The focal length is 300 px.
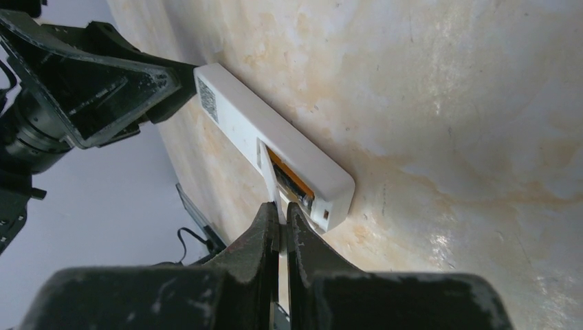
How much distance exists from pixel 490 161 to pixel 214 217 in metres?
0.472

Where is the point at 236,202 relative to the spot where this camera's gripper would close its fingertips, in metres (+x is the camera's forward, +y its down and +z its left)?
(0.200, 0.021, 0.061)

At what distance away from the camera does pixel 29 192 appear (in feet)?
0.918

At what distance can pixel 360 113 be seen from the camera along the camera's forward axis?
12.5 centimetres

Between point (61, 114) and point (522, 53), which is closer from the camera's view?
point (522, 53)

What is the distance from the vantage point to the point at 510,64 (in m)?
0.075

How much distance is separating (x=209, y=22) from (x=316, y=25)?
0.119 m

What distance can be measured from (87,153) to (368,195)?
67.5 cm

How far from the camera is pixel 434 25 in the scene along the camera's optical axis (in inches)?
3.39

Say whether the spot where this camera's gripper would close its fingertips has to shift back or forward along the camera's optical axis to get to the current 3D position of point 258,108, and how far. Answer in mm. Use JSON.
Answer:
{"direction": "forward", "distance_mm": 31}

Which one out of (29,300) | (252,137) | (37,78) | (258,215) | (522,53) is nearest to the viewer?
(522,53)

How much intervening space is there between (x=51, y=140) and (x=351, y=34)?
265 mm

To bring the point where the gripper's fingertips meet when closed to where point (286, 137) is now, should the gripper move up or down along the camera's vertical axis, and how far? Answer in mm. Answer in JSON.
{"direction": "up", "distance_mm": 36}

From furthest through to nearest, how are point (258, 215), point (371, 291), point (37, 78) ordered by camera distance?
point (37, 78) > point (258, 215) > point (371, 291)

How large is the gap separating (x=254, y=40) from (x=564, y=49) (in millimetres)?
142

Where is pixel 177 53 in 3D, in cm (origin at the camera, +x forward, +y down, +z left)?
(30.8, -11.8, 11.9)

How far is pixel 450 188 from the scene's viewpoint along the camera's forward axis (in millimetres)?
104

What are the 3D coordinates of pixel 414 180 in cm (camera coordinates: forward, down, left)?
(11.6, 0.5, -4.8)

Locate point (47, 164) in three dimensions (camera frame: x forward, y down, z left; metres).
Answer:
(0.275, -0.002, 0.229)

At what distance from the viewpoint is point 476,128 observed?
8.8cm

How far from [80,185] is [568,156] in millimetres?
768

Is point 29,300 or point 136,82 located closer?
point 136,82

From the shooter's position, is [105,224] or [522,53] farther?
[105,224]

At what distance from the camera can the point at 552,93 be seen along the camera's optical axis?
70mm

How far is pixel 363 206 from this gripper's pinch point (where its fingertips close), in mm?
40

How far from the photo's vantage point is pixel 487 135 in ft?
0.284

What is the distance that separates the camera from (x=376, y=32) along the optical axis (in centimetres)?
10.4
